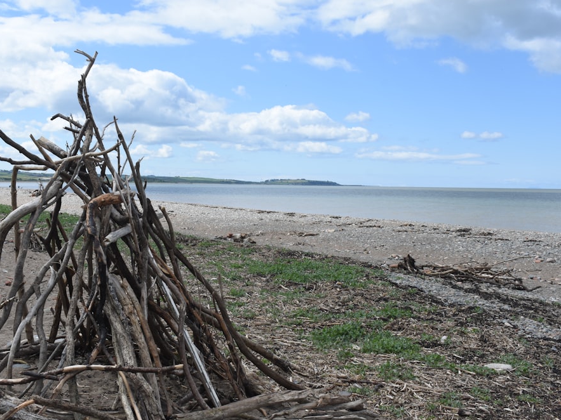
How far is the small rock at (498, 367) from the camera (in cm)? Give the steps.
Edges: (484, 366), (513, 368)
Real span ≈ 31.9 cm
Apparent span = √((513 - 484)² + (368 - 366)²) = 29 px
Focal length ≈ 520 px
Depth = focal length · real span / apparent span = 520 · 31.9 / 29 = 572.0 cm
